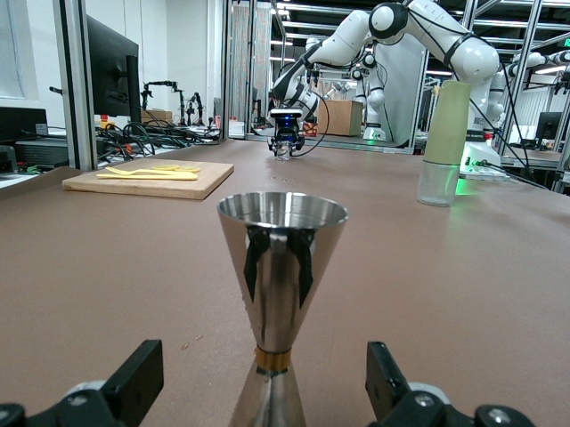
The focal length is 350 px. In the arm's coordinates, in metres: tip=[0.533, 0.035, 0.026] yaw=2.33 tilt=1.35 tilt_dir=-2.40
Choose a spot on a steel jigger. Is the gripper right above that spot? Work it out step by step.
Steel jigger: pixel (280, 294)
Where the gripper would land: (266, 347)
Error right in the picture ≈ 0.005 m
Error up in the picture ≈ -0.034 m, ignoring height (the point only appears above the landing spot because of the viewpoint)
Picture right, in the arm's axes = (cos(yaw), sin(yaw)) = (cos(2.33), sin(2.33)) = (-0.688, 0.725)
Picture up, in the arm's axes = (-sin(yaw), cos(yaw)) = (-0.725, -0.688)
Move = error right · picture right + error up · picture up = 0.005 · (-0.688, 0.725) + (-0.034) · (-0.725, -0.688) = (0.021, 0.027) m
New position = tip + move = (0.533, 0.035) + (0.021, 0.027) = (0.554, 0.062) m
Distance to move = √(0.021² + 0.027²) = 0.034 m
Lined up (within 0.02 m)? 0.034 ≥ 0.02, so no
